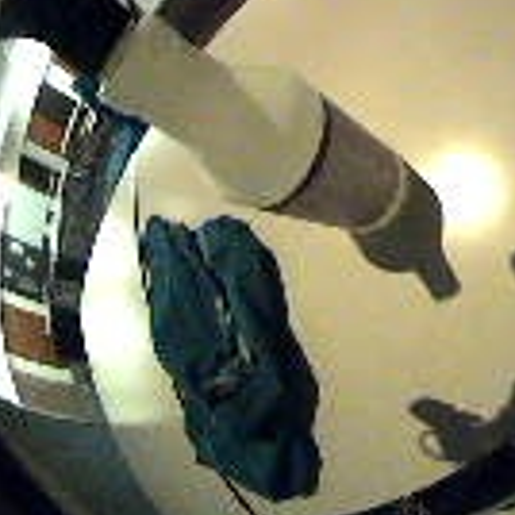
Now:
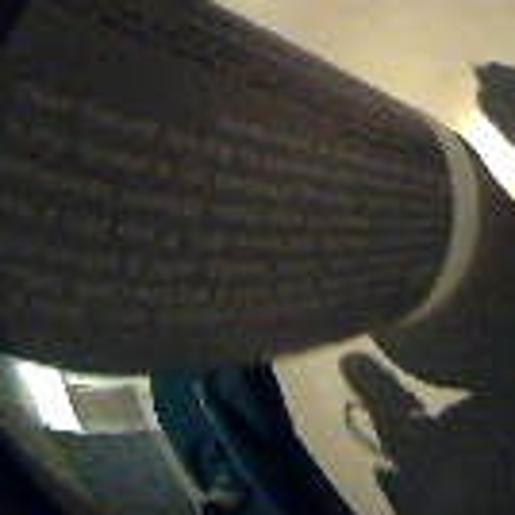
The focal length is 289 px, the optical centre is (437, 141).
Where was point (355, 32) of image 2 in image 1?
[353, 97]
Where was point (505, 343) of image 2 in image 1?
[407, 235]
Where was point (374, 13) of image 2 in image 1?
[364, 88]
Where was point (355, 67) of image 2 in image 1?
[352, 115]
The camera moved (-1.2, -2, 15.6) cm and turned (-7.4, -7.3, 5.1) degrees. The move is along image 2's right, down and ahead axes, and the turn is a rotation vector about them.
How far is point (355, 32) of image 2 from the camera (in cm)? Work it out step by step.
Match in image 1: (353, 97)
Lens distortion: too large to triangulate
Depth ≈ 15.5 cm
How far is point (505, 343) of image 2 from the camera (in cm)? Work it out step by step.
Match in image 1: (407, 235)
Lens distortion: too large to triangulate
Depth ≈ 8.3 cm
